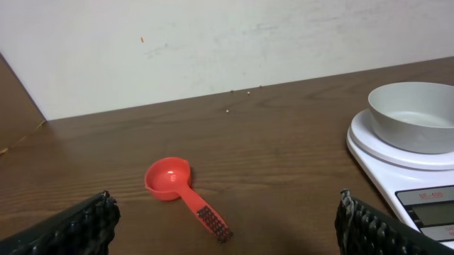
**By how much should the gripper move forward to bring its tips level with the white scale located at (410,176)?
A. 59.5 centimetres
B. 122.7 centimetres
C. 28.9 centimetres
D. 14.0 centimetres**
D. 14.0 centimetres

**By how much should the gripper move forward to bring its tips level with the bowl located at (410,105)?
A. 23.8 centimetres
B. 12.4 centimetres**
A. 23.8 centimetres

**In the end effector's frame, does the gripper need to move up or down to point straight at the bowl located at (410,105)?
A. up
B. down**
B. down

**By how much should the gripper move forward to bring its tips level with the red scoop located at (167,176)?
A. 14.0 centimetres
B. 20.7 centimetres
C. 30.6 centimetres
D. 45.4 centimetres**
B. 20.7 centimetres

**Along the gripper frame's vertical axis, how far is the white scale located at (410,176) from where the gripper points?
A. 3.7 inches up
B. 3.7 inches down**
B. 3.7 inches down

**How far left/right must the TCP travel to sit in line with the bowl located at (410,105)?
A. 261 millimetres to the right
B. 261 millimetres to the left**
A. 261 millimetres to the right

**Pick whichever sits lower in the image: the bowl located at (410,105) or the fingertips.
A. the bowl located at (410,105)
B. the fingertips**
B. the fingertips

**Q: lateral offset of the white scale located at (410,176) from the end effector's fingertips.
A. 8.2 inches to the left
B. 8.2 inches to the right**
B. 8.2 inches to the right

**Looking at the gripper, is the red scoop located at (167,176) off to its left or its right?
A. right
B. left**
B. left

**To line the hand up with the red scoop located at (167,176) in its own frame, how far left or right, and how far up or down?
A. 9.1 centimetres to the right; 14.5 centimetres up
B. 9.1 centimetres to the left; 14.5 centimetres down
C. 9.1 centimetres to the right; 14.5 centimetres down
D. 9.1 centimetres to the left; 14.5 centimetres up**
B. 9.1 centimetres to the left; 14.5 centimetres down

